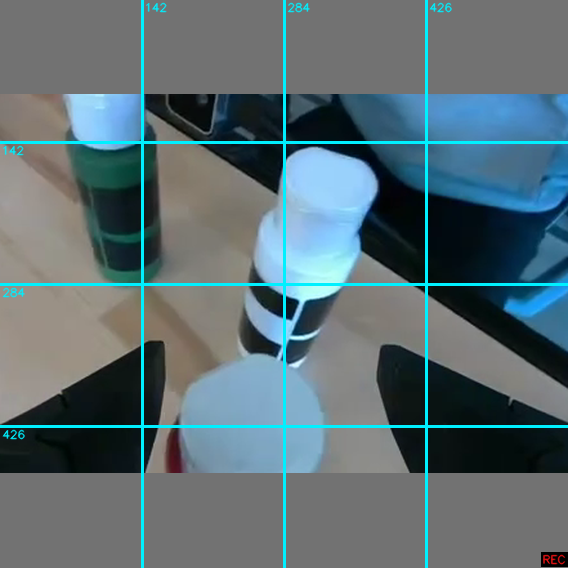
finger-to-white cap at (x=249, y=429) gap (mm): 37
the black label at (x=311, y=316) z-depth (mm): 148
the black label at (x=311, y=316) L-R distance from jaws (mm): right by 15
